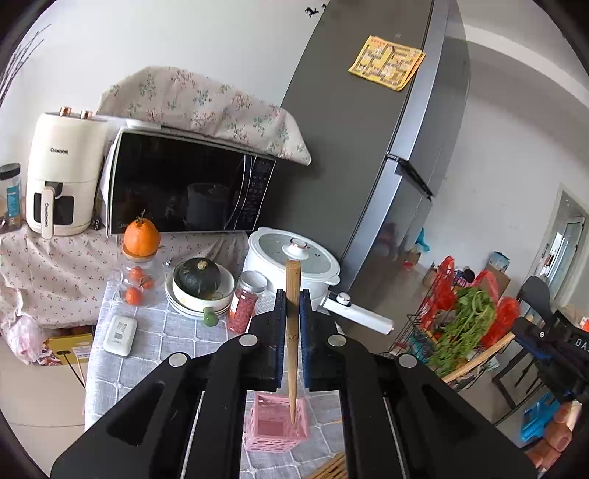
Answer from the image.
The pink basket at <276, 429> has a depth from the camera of 28.2 cm.
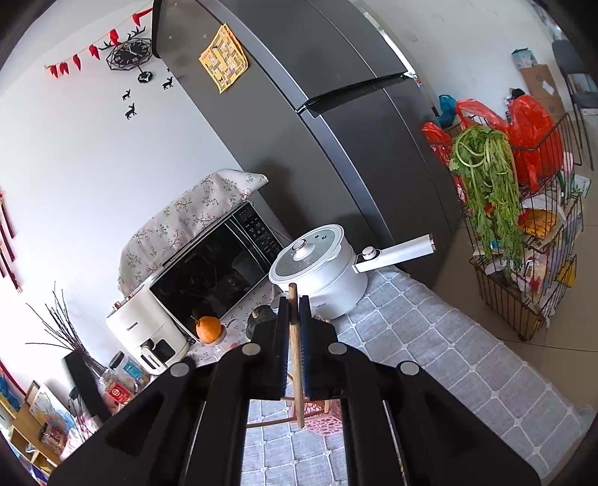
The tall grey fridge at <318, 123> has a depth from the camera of 55.0 cm.
